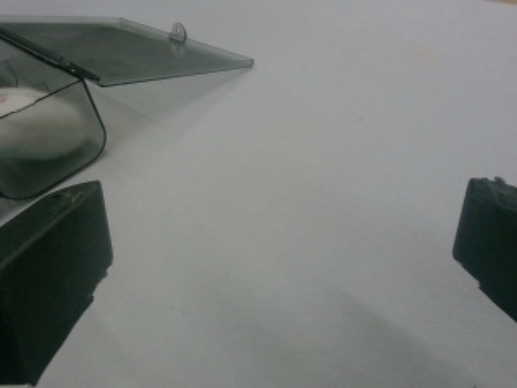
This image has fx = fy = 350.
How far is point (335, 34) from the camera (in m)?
0.296
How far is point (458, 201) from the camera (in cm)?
15.8
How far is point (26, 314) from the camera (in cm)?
5.4
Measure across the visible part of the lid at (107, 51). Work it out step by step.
Actual size ≈ 15.1 cm
Opposite edges: (22, 48), (246, 57)
Apparent size = √((246 - 22)² + (57 - 48)²) = 224 px
